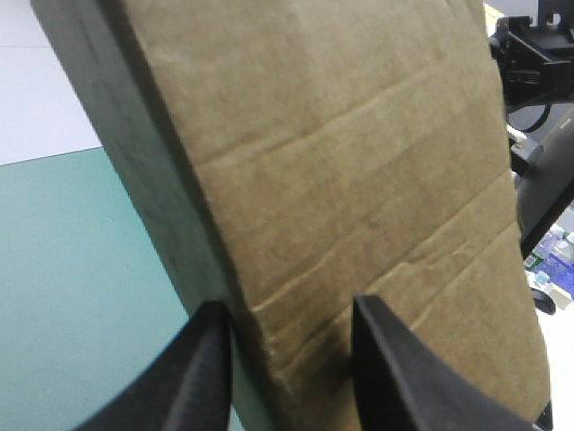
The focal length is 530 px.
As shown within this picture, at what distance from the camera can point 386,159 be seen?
130 millimetres

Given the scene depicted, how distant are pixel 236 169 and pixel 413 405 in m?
0.051

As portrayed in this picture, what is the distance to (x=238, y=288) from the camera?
4.18 inches

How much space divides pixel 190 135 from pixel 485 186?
0.331ft

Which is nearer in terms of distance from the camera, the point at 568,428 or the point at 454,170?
the point at 454,170

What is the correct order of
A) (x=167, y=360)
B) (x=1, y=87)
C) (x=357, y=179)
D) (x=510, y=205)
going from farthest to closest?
(x=1, y=87)
(x=510, y=205)
(x=357, y=179)
(x=167, y=360)

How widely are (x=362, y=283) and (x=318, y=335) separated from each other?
0.017 meters

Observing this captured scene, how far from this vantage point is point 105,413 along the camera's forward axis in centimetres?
7.7

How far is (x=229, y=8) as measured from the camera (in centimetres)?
9.7

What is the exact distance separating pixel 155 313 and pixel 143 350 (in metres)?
0.056

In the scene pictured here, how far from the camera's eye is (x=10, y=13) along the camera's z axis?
3.384ft

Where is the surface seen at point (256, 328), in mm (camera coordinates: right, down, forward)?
(-6, 23, 110)

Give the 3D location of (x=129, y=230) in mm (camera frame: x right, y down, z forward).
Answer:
(-207, 19, 705)

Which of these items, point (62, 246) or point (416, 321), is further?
point (62, 246)

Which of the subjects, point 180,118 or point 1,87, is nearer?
point 180,118

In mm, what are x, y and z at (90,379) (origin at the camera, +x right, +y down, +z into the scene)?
(-184, 154, 512)

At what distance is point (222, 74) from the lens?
0.097 metres

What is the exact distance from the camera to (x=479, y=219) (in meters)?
0.160

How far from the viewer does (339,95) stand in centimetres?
11.8

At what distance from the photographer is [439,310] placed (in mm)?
150

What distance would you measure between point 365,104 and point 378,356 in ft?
0.192

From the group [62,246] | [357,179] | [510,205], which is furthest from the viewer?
[62,246]
